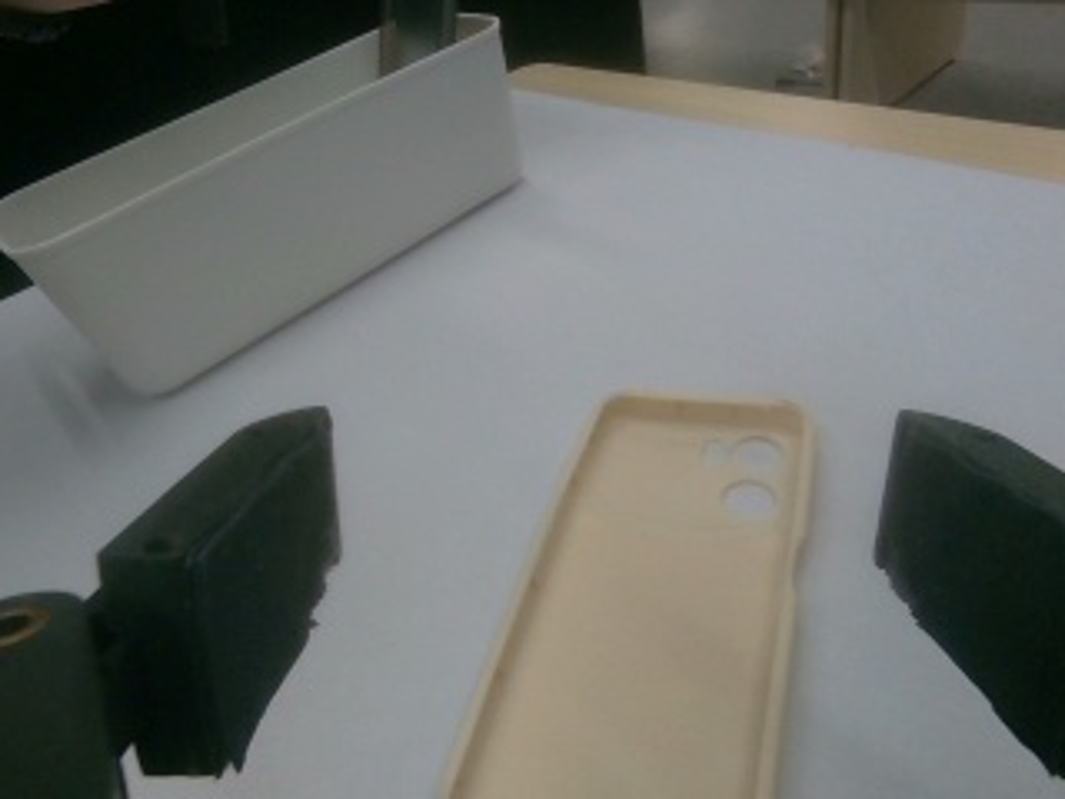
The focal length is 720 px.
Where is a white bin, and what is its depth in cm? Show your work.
Position in the image: (271, 198)
Edges: (61, 308), (508, 78)
Apparent span = √((508 - 61)² + (308 - 78)²) = 503 px
Real span ≈ 25.9 cm
Depth = focal length × real span / apparent span = 720 × 25.9 / 503 = 37.1 cm
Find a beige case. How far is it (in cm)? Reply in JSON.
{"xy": [660, 580], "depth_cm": 22.8}
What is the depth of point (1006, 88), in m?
1.794
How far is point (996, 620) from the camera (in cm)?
7.7
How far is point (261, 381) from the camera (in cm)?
35.9
